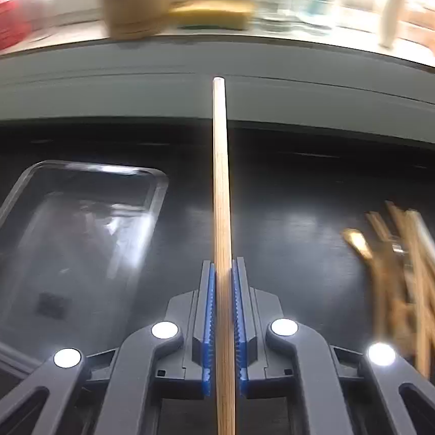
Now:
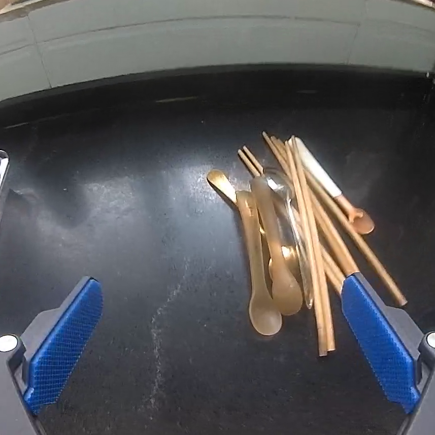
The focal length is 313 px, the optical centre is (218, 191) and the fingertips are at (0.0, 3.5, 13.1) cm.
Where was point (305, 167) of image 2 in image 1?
[418, 237]
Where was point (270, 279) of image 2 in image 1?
[390, 328]
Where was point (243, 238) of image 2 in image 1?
[372, 291]
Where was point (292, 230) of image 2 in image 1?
[410, 290]
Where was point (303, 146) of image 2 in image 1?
[419, 218]
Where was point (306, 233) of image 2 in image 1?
[417, 293]
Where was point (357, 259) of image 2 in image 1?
out of view
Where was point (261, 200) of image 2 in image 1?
[387, 262]
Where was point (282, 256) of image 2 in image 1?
[401, 310]
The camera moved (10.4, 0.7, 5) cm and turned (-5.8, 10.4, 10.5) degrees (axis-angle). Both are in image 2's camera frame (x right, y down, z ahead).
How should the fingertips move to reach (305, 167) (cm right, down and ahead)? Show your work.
Match in image 1: (418, 237)
Lens distortion: too large to triangulate
Depth by eye ≈ 34.9 cm
Right of the camera ≈ 10.0 cm
Down from the camera ≈ -2.7 cm
Offset = (right, down, depth) - fingertips = (10.0, -2.7, 34.9) - (0.0, 3.5, 13.1) = (10.0, -6.2, 21.8) cm
Between the fingers? no
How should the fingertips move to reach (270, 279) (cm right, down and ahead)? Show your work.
Match in image 1: (390, 328)
Lens distortion: too large to triangulate
Depth by eye ≈ 26.9 cm
Right of the camera ≈ 4.6 cm
Down from the camera ≈ 7.9 cm
Offset = (right, down, depth) - fingertips = (4.6, 7.9, 26.9) - (0.0, 3.5, 13.1) = (4.6, 4.4, 13.8) cm
Between the fingers? no
